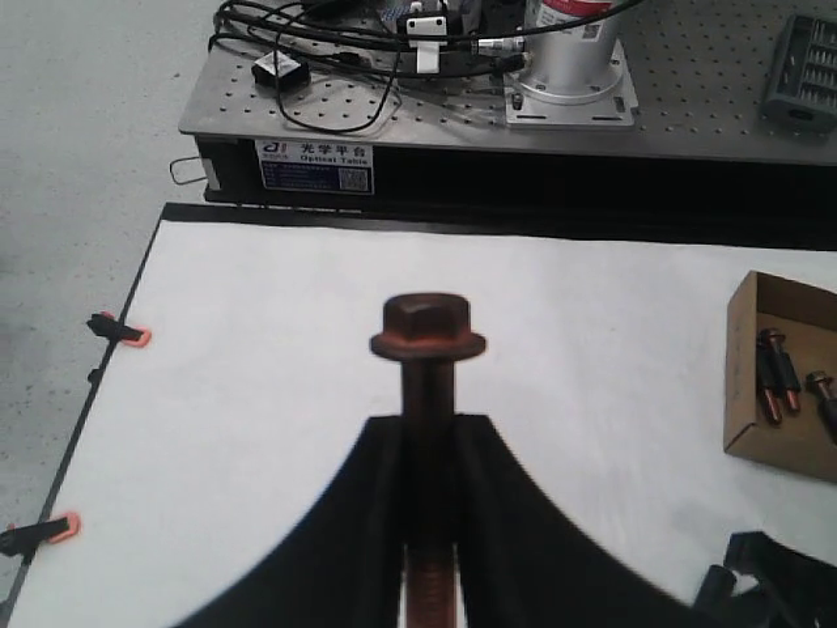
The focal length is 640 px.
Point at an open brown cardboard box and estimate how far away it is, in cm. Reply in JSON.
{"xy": [744, 380], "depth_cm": 48.7}
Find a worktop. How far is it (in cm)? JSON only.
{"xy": [289, 394], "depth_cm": 52.0}
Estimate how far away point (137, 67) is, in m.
2.038
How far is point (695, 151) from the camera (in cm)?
62.2
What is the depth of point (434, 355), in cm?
10.1
